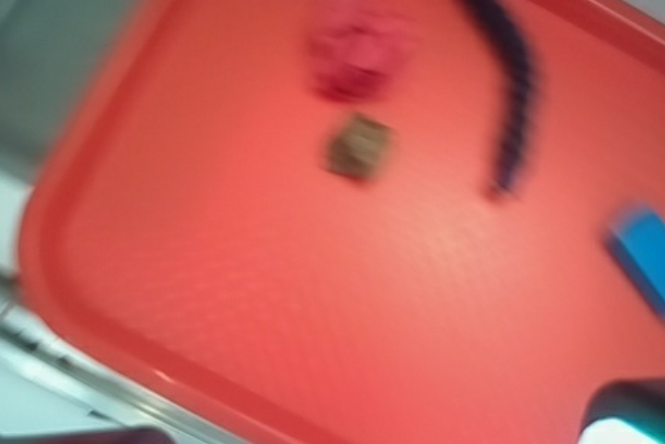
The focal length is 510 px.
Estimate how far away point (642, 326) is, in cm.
27.6
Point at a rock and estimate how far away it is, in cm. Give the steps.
Position in the image: (358, 146)
Endpoints: (344, 176), (370, 119)
Apparent span = sqrt((370 - 344)^2 + (176 - 119)^2) = 63 px
Actual span ≈ 3.2 cm
Depth = focal length * actual span / apparent span = 510 * 3.2 / 63 = 25.9 cm
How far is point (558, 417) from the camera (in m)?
0.266
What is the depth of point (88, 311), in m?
0.240
